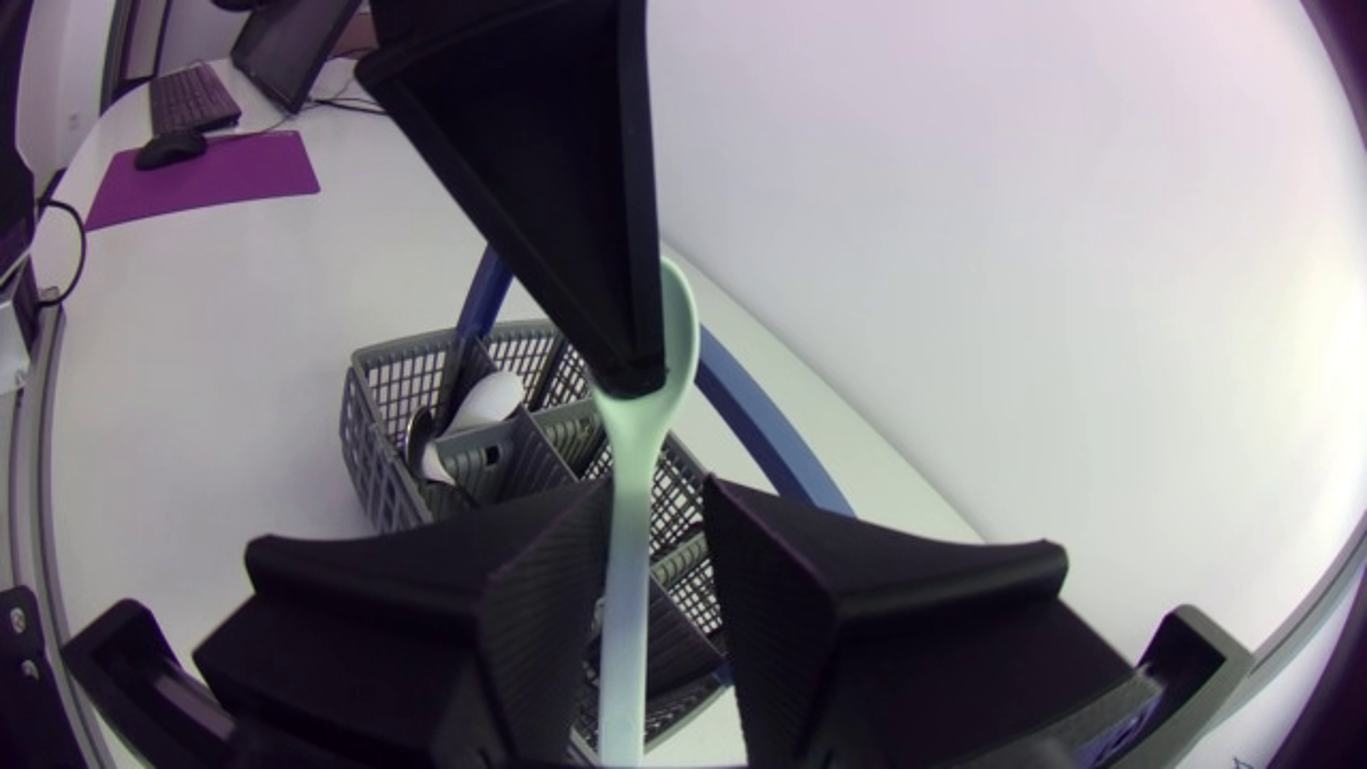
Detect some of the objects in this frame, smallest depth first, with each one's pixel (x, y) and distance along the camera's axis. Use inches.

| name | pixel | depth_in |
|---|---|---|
| metal spoon | [421, 458] | 7.4 |
| white spoon | [494, 398] | 9.2 |
| gray plastic cutlery basket | [556, 436] | 10.8 |

